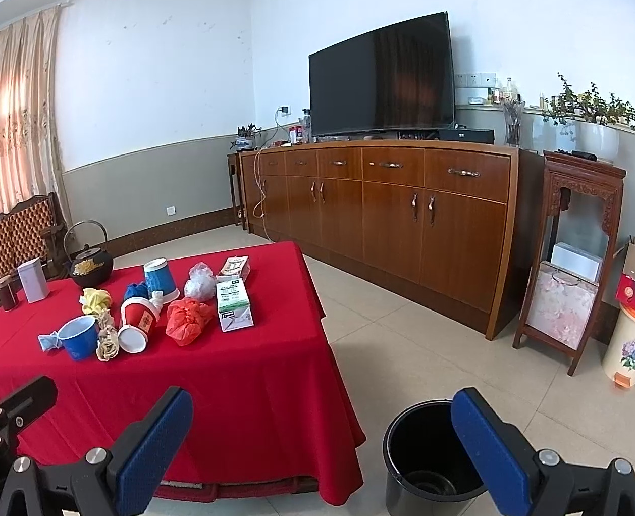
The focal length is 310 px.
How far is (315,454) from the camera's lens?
484 millimetres

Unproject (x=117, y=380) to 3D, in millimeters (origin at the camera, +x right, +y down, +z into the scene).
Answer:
(-331, 188, 402)

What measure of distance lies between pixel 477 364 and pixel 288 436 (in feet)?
2.682

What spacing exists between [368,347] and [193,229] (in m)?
2.480

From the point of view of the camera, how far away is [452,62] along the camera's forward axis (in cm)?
120.2

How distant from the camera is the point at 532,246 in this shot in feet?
3.831

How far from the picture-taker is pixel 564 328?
86.4 centimetres

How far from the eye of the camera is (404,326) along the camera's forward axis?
4.126 ft

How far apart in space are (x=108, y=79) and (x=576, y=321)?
3786mm

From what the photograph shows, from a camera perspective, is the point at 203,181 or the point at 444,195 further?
the point at 203,181

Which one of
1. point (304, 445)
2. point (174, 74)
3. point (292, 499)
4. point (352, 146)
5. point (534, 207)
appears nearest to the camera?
point (304, 445)

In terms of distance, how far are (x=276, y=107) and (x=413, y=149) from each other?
6.523ft

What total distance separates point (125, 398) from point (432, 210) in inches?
48.64

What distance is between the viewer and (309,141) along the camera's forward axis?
2.309 meters

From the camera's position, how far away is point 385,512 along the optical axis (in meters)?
0.513

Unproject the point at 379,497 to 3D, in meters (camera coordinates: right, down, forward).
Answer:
(0.148, 0.553, 0.556)

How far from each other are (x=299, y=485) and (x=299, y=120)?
8.453 feet

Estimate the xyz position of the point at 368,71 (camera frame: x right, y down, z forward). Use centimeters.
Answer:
(30.0, -114.8, 162.5)

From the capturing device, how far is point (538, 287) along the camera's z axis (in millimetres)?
951

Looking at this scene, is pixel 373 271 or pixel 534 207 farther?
pixel 373 271

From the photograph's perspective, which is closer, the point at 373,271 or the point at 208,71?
the point at 373,271

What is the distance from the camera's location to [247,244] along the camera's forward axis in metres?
2.544

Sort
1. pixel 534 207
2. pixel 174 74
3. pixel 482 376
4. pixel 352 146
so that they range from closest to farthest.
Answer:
pixel 482 376 → pixel 534 207 → pixel 352 146 → pixel 174 74
